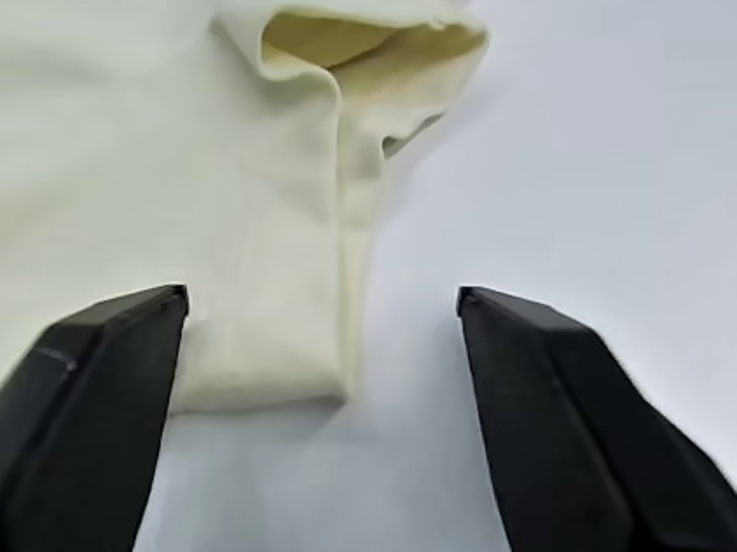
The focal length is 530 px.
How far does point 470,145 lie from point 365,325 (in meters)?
0.055

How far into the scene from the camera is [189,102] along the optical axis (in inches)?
5.28

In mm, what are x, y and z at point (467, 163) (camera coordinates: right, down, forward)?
(24, -28, 132)

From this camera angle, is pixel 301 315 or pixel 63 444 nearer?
pixel 63 444

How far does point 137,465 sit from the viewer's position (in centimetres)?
7.8

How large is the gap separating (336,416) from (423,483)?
2.0cm

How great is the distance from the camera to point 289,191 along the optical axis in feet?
0.389

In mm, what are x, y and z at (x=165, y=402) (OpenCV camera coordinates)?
(-33, 21, 85)

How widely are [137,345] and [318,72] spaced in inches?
3.05

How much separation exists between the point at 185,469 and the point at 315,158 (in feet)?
0.234

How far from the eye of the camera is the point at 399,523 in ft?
0.312

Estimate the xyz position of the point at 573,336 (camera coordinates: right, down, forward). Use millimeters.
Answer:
(27, 8, 73)

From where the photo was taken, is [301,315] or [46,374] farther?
[301,315]

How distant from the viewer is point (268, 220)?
0.381 feet

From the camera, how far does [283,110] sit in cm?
12.7

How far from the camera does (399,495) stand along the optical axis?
9.7 cm

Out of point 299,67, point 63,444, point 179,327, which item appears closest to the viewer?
point 63,444

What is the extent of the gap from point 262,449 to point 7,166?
0.099 meters

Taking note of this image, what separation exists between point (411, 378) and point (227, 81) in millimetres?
89

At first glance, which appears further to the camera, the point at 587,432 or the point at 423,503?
the point at 423,503

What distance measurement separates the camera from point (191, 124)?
0.131m

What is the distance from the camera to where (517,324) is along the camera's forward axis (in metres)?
0.078

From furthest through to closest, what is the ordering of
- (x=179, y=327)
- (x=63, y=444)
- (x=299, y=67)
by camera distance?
(x=299, y=67) → (x=179, y=327) → (x=63, y=444)
